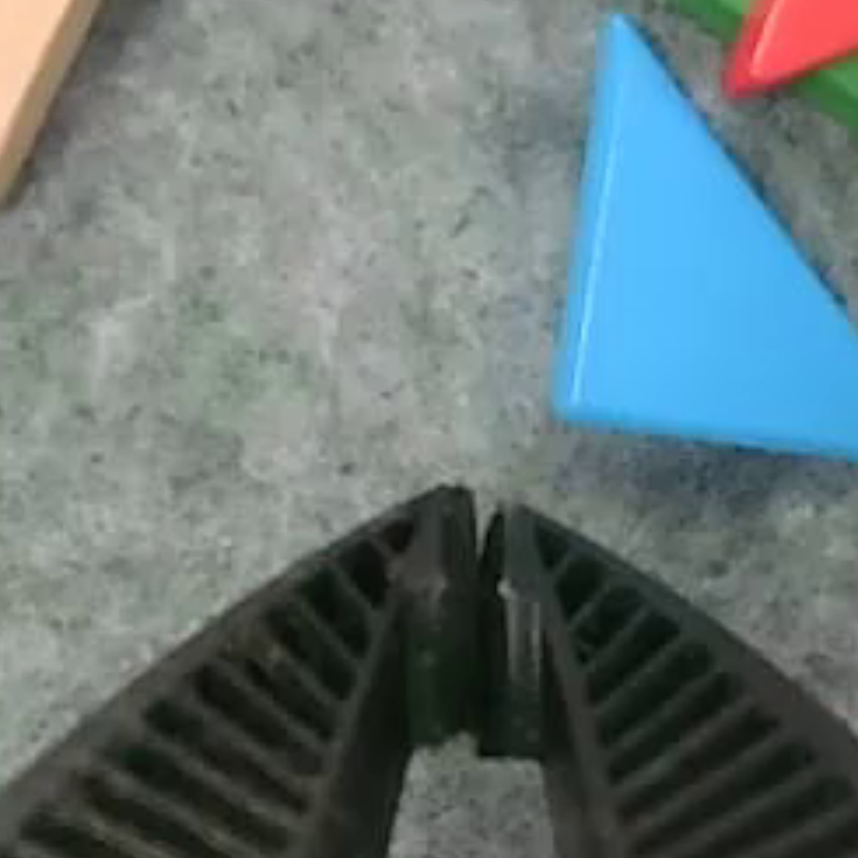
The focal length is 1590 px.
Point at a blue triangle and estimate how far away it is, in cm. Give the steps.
Pixel: (702, 330)
Opposite edges: (557, 410), (787, 239)
Apparent size = √((787 − 557)² + (410 − 239)²) = 287 px
Real size ≈ 2.4 cm
Depth = focal length × real size ÷ apparent size = 1590 × 2.4 ÷ 287 = 13.3 cm
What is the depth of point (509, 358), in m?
0.142
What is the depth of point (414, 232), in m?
0.141
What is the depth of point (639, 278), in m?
0.135
